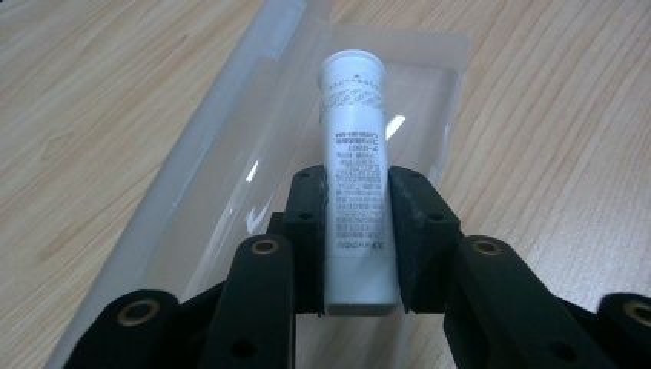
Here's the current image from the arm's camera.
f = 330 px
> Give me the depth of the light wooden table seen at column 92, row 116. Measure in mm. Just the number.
195
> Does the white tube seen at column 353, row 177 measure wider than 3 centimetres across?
No.
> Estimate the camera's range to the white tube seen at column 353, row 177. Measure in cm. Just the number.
9.4
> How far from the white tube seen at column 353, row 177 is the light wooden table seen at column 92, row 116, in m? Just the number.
0.181
